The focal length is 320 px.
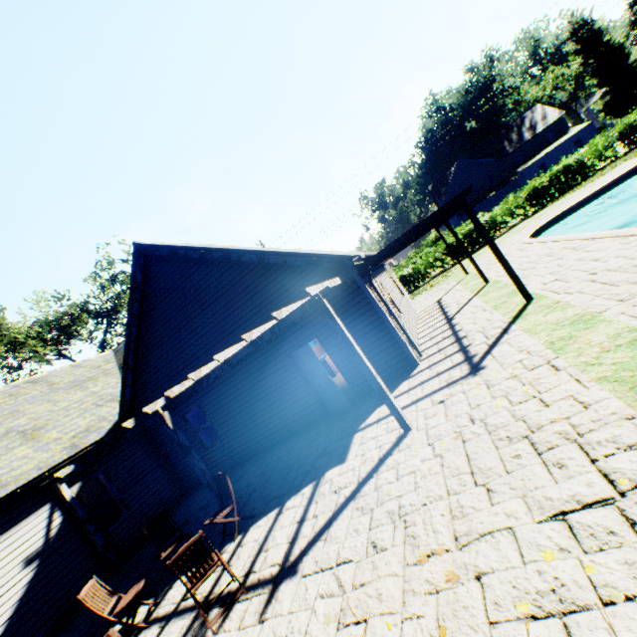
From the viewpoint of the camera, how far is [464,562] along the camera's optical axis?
298cm

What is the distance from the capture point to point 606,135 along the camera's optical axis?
2098 centimetres

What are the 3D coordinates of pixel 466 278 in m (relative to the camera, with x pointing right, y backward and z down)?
(7.54, -16.25, -2.06)

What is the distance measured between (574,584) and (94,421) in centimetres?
1356

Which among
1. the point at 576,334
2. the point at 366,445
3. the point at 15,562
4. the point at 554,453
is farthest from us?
the point at 15,562

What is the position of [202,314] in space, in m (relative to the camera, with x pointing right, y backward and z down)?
(-3.77, -10.37, -0.15)

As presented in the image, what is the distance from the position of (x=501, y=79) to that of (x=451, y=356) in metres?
80.2

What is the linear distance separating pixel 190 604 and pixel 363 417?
15.4ft

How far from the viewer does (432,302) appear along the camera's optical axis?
16.1 metres

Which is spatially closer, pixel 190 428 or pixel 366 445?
pixel 366 445

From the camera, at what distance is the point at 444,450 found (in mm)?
4676

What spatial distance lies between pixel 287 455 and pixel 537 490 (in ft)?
22.2

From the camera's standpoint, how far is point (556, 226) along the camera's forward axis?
53.7 feet

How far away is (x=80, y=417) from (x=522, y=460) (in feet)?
45.1

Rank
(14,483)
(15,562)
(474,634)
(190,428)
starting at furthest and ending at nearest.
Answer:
(190,428)
(14,483)
(15,562)
(474,634)

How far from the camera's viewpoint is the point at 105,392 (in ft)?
44.5

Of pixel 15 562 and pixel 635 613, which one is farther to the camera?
pixel 15 562

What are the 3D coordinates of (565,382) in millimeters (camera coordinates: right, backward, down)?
(3385, -4359, 879)

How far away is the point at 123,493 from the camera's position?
10.4 meters

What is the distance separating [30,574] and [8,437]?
14.9 feet

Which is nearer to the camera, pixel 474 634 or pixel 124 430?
pixel 474 634

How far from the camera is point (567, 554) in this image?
2.52 m

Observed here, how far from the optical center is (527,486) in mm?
3293
